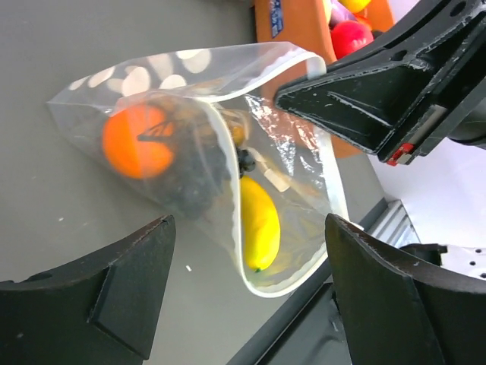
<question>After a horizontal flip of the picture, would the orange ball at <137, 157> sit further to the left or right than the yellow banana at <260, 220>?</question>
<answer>Right</answer>
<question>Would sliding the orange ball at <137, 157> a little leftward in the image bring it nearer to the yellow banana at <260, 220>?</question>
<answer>No</answer>
